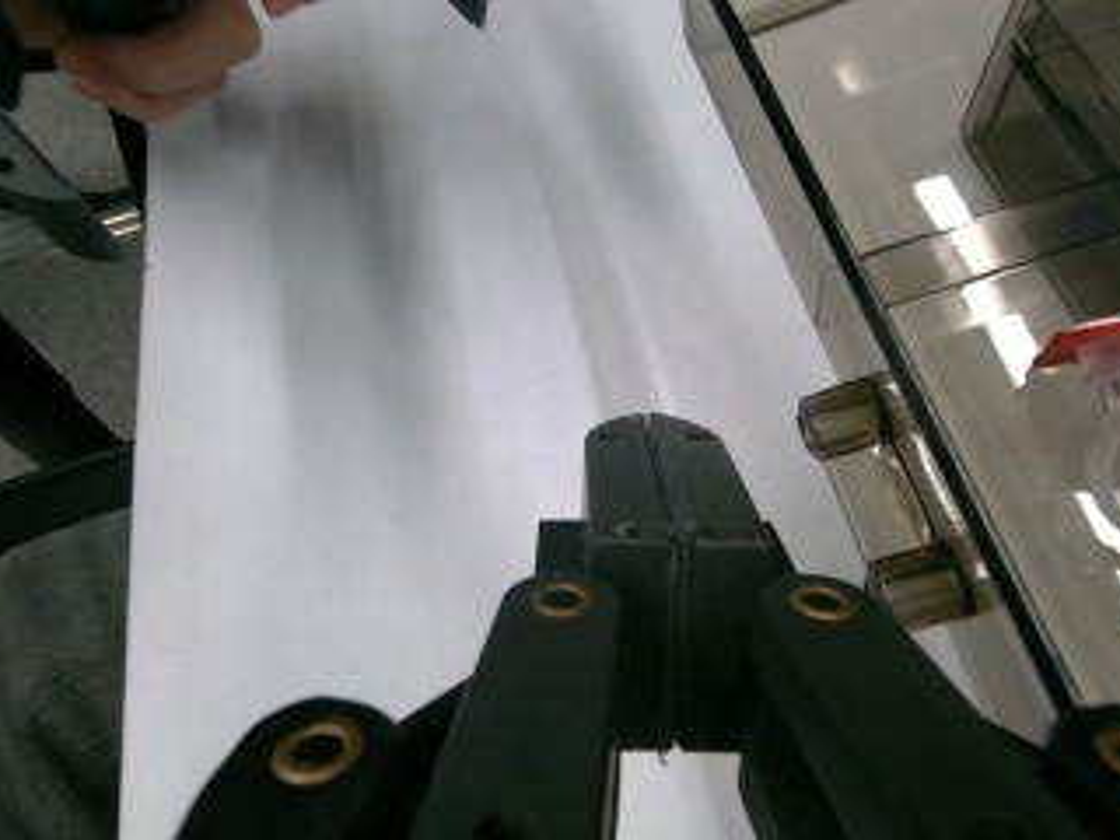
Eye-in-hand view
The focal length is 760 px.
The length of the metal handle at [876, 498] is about 3.4 cm.
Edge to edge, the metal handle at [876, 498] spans 1.3 cm.
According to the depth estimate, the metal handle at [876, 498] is 10.2 cm from the camera.
